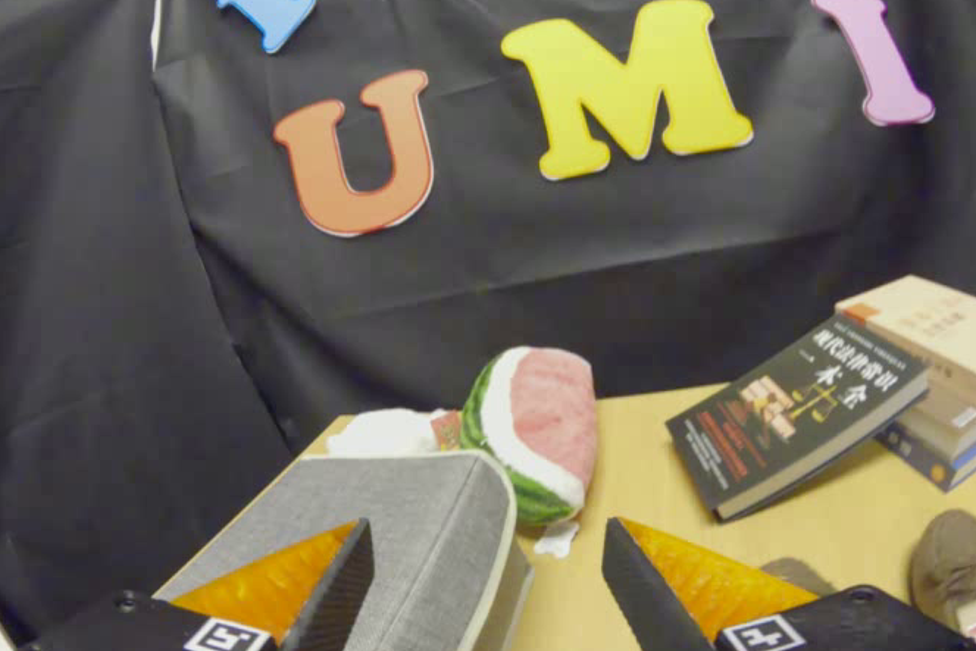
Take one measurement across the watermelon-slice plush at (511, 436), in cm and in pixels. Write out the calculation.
Actual size ≈ 14.0 cm
Edge pixels: (462, 436), (596, 436)
Size in the image = 596 - 462 = 134 px
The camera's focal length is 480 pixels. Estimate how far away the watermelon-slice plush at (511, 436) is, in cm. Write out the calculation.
Distance = focal length × actual size / size in the image = 480 × 14.0 / 134 = 50.1 cm
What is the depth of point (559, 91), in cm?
67.4
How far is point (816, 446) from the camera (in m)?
0.356
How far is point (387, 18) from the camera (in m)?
0.692
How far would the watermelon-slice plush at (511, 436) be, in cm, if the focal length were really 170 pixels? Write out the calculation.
Distance = focal length × actual size / size in the image = 170 × 14.0 / 134 = 17.8 cm
